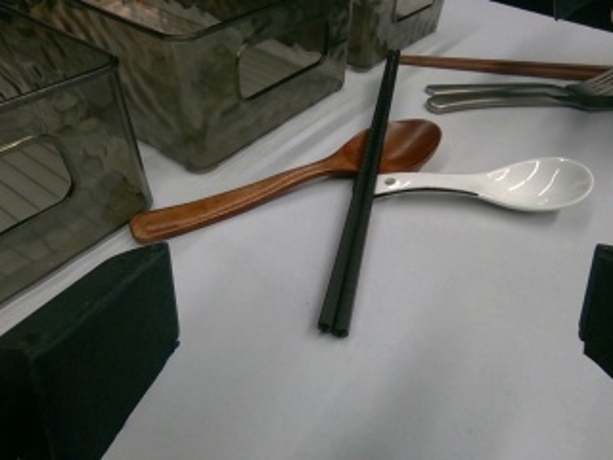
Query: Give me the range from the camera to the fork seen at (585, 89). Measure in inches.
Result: about 13.2 in
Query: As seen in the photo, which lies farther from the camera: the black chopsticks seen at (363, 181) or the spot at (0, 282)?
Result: the black chopsticks seen at (363, 181)
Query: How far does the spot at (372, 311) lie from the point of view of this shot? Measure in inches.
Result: about 7.2 in
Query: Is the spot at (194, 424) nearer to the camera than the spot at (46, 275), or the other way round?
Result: the spot at (194, 424)
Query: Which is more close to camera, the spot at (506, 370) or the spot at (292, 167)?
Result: the spot at (506, 370)
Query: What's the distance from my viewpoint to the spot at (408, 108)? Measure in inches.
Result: about 12.0 in
